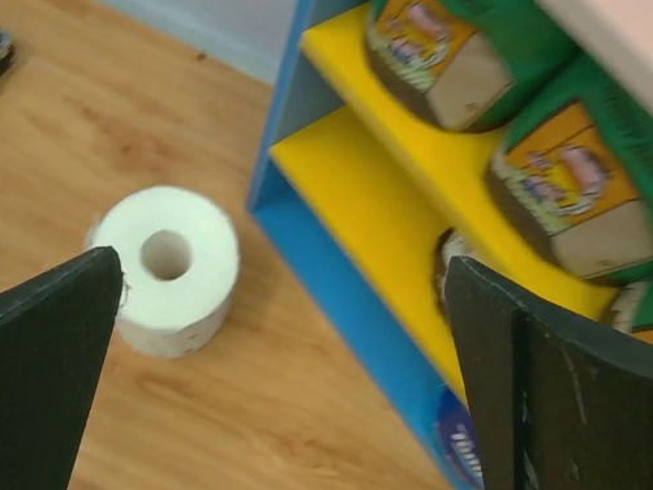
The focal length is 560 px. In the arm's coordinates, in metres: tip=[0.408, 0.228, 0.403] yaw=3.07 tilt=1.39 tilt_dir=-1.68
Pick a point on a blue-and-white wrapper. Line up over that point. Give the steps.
Blue-and-white wrapper: pixel (460, 447)
Going straight down, the gripper lands at: (206, 429)
Offset right in the picture ≈ 0.199 m
Offset up in the picture ≈ -0.016 m
Picture right, in the arm's axes = (cos(yaw), sin(yaw)) = (cos(3.07), sin(3.07)) = (-0.997, 0.072)
Picture up, in the arm's axes = (-sin(yaw), cos(yaw)) = (-0.072, -0.997)
Move = offset right × picture right + offset up × picture up = 0.199 × (-0.997, 0.072) + (-0.016) × (-0.072, -0.997) = (-0.197, 0.030) m
Goal = tip + move = (0.408, 0.228) + (-0.197, 0.030) = (0.211, 0.258) m
Distance to move = √((-0.197)² + 0.030²) = 0.199 m
Lined up before moving (within 0.02 m)? 0.199 ≥ 0.02, so no
